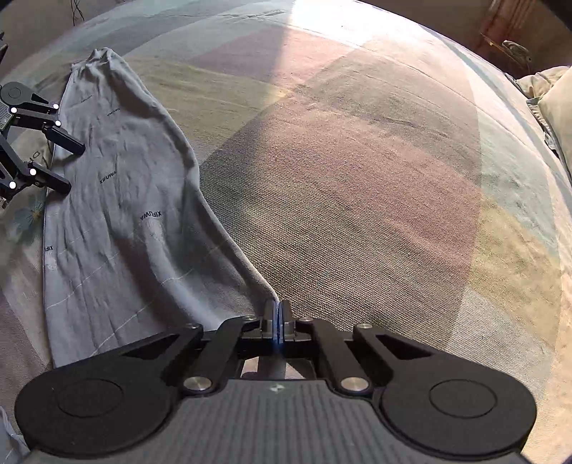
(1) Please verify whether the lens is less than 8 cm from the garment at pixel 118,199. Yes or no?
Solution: No
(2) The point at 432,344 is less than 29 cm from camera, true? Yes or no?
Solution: Yes
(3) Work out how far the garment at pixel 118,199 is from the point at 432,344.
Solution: Roughly 27.1 cm
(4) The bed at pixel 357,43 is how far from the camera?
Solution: Roughly 37.9 cm
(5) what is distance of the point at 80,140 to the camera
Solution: Roughly 22.9 cm
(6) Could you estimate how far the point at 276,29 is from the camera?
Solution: Roughly 37.8 cm
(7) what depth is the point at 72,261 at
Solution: Roughly 16.8 cm
